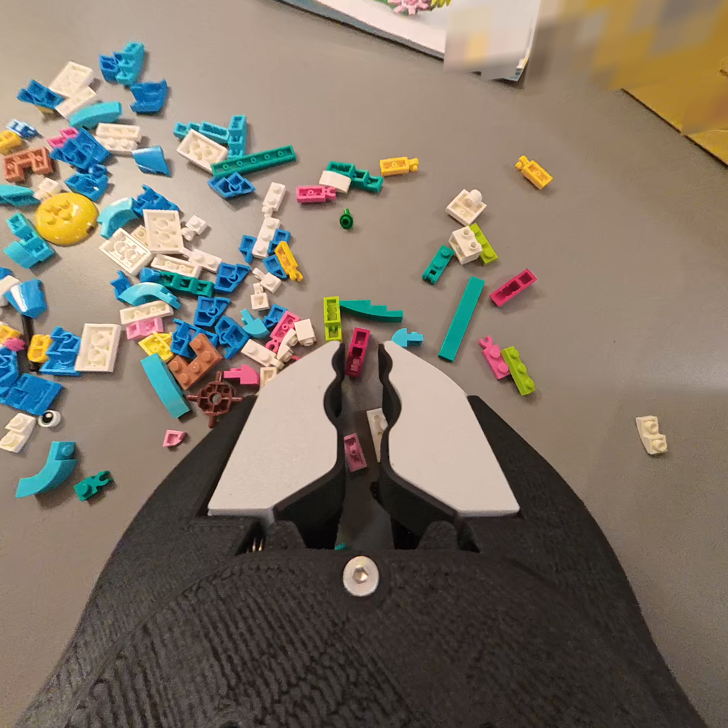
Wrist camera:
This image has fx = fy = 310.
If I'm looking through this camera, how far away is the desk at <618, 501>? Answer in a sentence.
As far as I can tell, the desk at <618, 501> is 14.1 cm from the camera.
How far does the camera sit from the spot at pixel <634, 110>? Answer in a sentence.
The estimated depth of the spot at pixel <634, 110> from the camera is 19.1 cm.
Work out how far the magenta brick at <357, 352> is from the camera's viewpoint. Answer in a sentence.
The magenta brick at <357, 352> has a depth from the camera of 15.5 cm.
